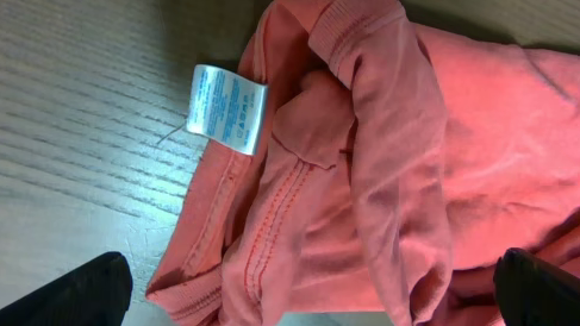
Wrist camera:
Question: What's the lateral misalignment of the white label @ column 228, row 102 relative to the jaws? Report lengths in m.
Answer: 0.036 metres left.

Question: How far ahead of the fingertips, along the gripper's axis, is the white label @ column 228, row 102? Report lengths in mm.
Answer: 83 millimetres.

